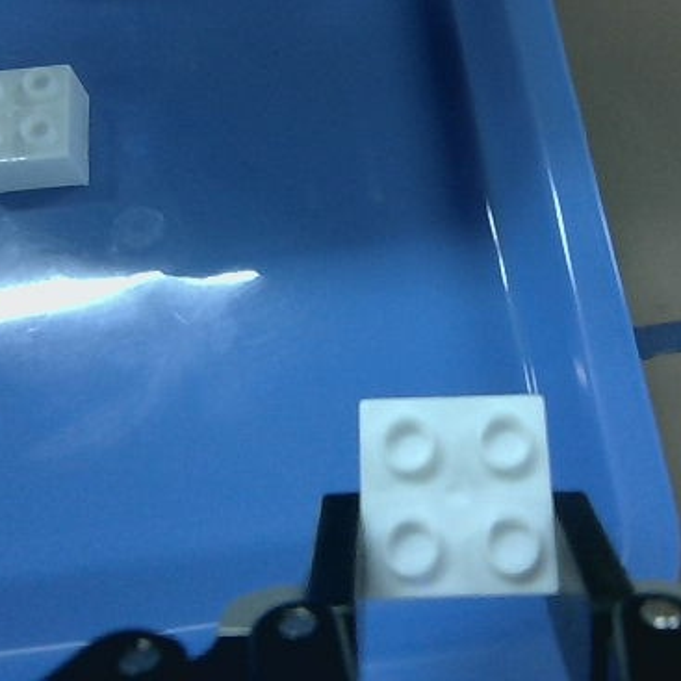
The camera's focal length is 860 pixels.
Q1. For a 0.01 m opening, is the white block at (457,509) narrow enough? Write 1 for yes and 0 for no.
A1. 0

Q2. i need the depth for the white block at (457,509)
[m]
A2. 0.141 m

Q3. Give the depth of the blue tray relative to the camera. [m]
A3. 0.244 m

